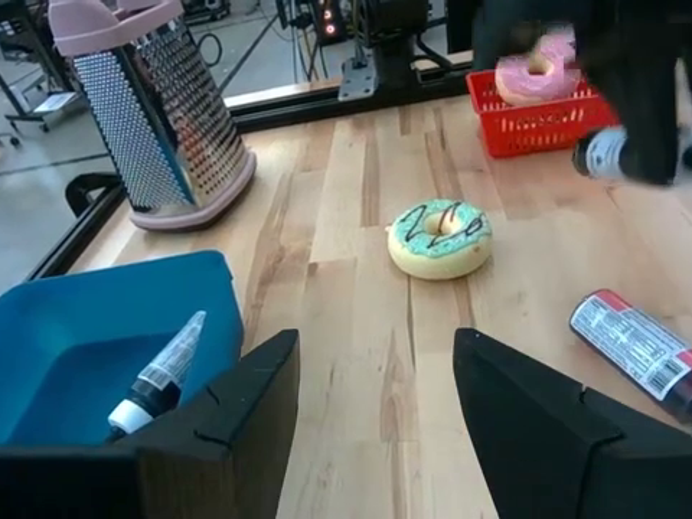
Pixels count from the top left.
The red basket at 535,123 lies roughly 16.6 inches from the fingertips.
